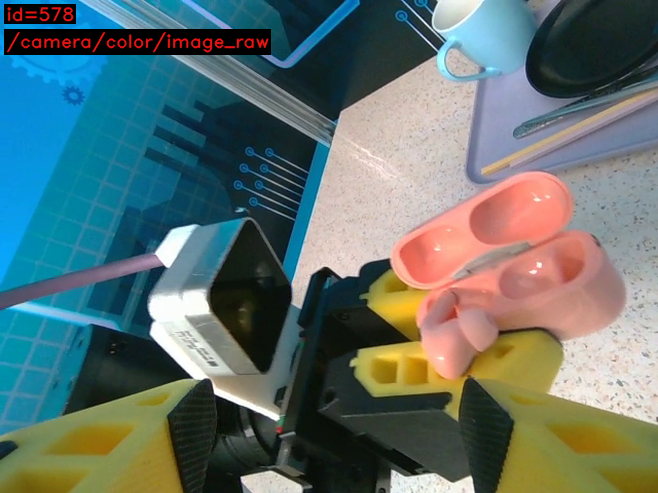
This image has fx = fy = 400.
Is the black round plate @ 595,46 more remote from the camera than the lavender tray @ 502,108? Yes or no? no
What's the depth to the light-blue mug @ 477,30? 42 centimetres
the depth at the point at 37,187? 60 centimetres
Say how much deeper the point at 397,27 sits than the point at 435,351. 48 centimetres
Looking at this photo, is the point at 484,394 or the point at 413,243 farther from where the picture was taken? the point at 413,243
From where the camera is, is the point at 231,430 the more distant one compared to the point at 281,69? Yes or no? no
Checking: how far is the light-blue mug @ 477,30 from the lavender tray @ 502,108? 9 centimetres
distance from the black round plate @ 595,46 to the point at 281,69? 53 centimetres
